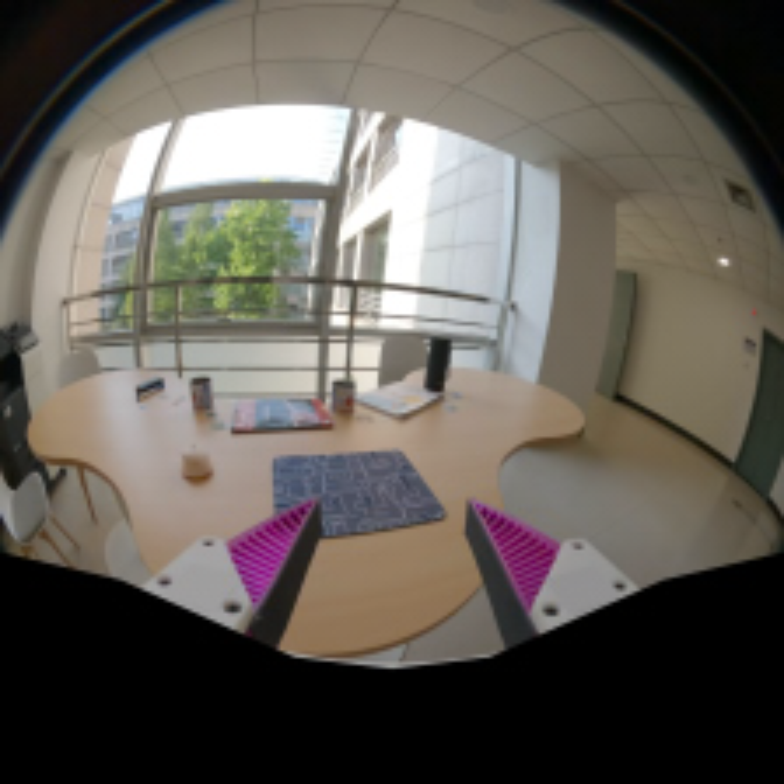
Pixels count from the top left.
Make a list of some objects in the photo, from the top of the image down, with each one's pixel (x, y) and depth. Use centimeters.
black cylindrical bottle: [439, 348], 114.9 cm
white chair: [400, 355], 193.4 cm
open white book: [397, 400], 102.2 cm
magazine: [250, 414], 80.0 cm
beige cup: [194, 460], 50.7 cm
dark blue patterned placemat: [362, 491], 56.0 cm

